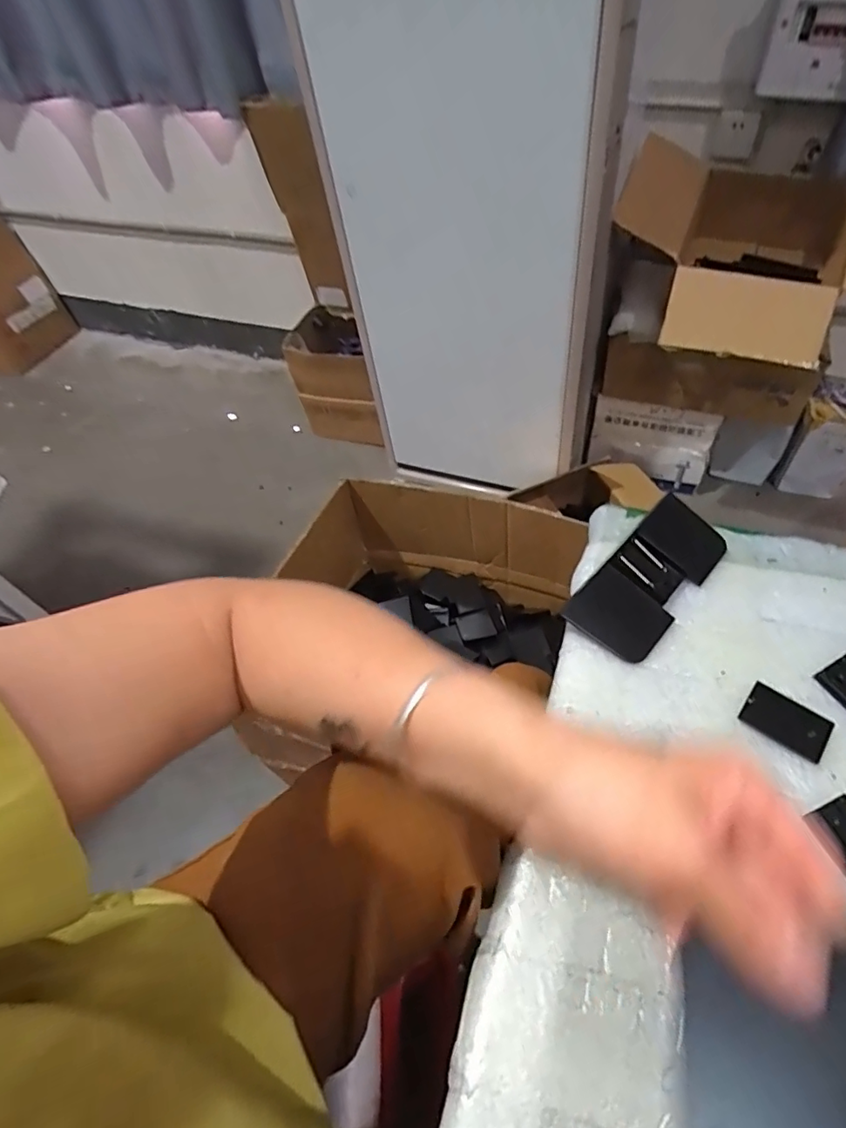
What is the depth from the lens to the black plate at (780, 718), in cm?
37.2
